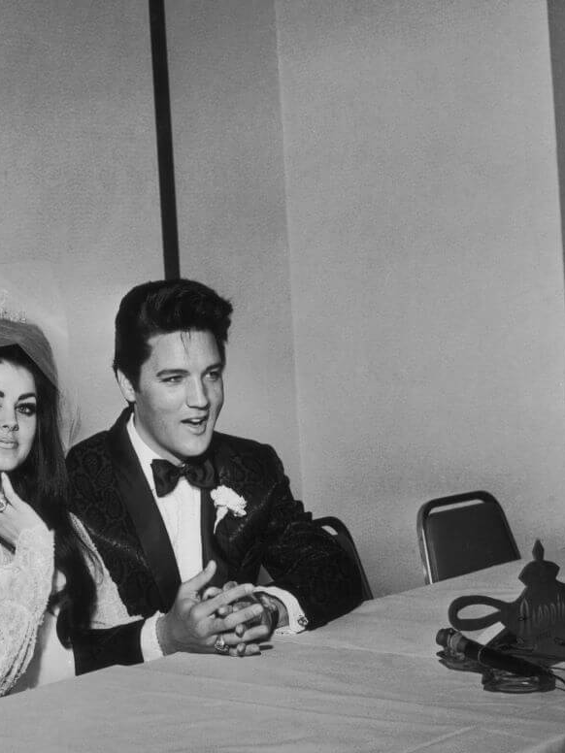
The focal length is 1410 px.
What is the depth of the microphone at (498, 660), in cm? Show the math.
Edges: (438, 631), (549, 676)
Actual size across the line of sight: about 17.4 cm
Apparent size = sqrt((549 - 438)^2 + (676 - 631)^2) = 120 px
Depth = focal length * actual size / apparent size = 1410 * 17.4 / 120 = 204.4 cm
